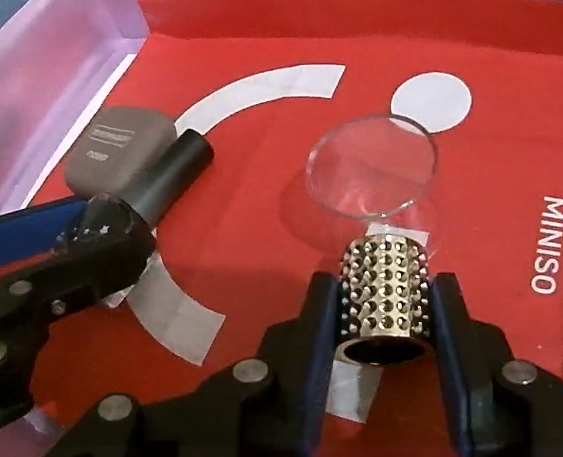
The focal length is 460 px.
Tell me how far it is between the surface at column 192, row 342 and the surface at column 457, row 69.
A) 5.8 in
B) 10.6 in

A

What's the distance to the surface at column 439, row 234 from the camera position?
A) 5.6 in
B) 9.9 in

A

Find the distance between the surface at column 494, row 188 and the camera.
A) 5.6 in
B) 3.5 in
C) 8.9 in

A

Camera-to-surface at column 384, row 417 range?
A) 4.6 in
B) 7.9 in

A

For the log: distance between the surface at column 439, row 234 and the surface at column 364, row 282?
A) 1.6 in
B) 2.4 in
C) 3.5 in

A

How much farther from the viewer is the surface at column 490, row 63 than the surface at column 364, row 282?
A) 2.0 in
B) 4.2 in

A

Depth reading at the surface at column 192, row 342?
A) 3.0 in
B) 5.9 in

B

